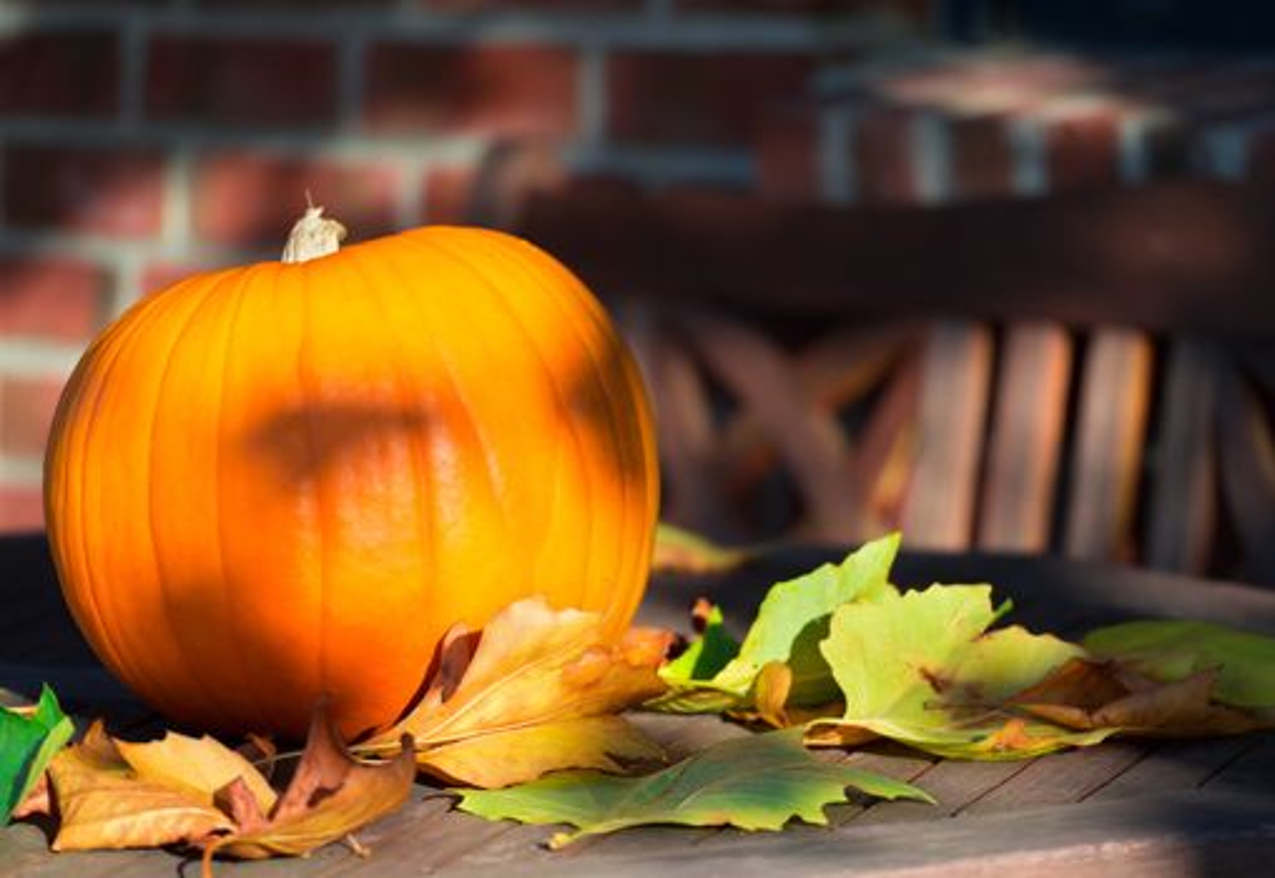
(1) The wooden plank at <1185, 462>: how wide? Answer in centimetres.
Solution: 4 cm
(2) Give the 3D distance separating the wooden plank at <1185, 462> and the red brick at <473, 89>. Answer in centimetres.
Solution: 80 cm
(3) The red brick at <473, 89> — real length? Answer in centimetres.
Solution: 18 cm
